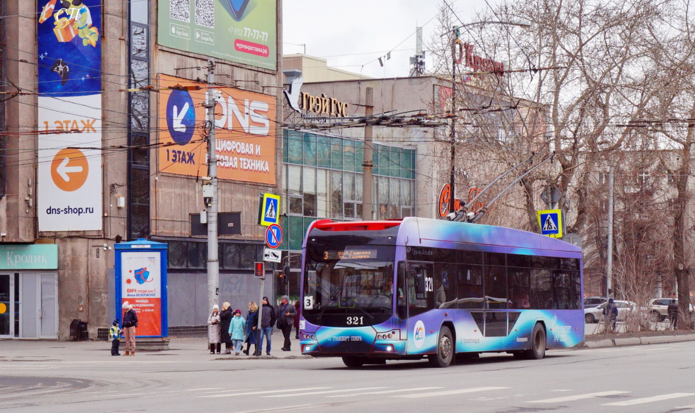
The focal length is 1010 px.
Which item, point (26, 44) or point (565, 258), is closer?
point (565, 258)

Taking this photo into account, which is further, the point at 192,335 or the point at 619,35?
the point at 192,335

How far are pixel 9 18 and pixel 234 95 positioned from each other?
909 cm

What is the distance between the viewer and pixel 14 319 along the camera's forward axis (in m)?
35.8

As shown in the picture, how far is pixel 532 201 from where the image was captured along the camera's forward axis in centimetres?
3362

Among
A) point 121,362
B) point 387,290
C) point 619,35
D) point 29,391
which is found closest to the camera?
point 29,391

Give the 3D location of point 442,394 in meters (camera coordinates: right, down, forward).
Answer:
(1.29, 2.55, 13.71)

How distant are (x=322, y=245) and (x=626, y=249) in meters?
32.2

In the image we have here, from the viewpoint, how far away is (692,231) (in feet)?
157

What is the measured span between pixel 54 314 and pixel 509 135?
16.8 meters

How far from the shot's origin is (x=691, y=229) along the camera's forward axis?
45.9 meters

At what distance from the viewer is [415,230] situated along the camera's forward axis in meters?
20.1

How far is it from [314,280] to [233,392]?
606 cm

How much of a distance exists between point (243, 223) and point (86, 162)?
758cm

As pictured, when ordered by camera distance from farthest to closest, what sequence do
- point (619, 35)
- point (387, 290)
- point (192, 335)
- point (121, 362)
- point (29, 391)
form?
1. point (192, 335)
2. point (619, 35)
3. point (121, 362)
4. point (387, 290)
5. point (29, 391)

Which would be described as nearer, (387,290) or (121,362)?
(387,290)

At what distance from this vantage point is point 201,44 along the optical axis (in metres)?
38.7

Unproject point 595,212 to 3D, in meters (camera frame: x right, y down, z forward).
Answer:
(13.35, 0.31, 54.34)

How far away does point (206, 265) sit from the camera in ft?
128

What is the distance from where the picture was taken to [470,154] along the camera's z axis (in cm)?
3388

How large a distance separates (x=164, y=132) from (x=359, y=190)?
687 inches

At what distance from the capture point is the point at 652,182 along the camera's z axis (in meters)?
46.8

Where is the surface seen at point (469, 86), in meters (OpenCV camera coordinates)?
(3.97, -3.90, 32.88)
